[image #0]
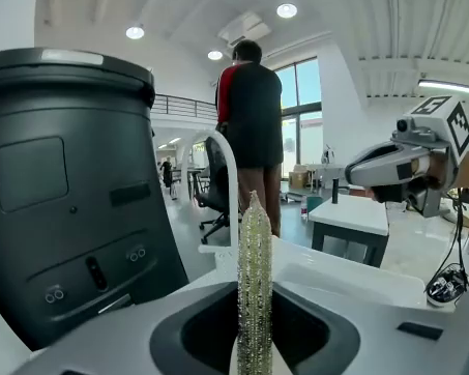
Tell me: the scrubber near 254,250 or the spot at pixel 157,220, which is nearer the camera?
scrubber near 254,250
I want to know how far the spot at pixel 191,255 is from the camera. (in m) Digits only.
1.473
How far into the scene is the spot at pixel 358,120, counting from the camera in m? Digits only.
3.355
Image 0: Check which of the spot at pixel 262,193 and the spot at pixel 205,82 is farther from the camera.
spot at pixel 205,82
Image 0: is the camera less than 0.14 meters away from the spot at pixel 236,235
No
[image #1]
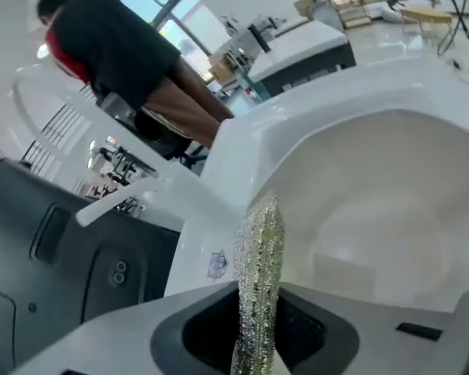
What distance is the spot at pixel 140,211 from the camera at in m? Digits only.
2.505
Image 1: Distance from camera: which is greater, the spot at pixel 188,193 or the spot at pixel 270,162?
spot at pixel 270,162
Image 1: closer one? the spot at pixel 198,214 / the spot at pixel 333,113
spot at pixel 198,214
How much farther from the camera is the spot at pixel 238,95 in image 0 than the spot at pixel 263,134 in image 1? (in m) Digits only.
0.645
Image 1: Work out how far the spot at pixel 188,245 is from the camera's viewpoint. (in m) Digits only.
0.227
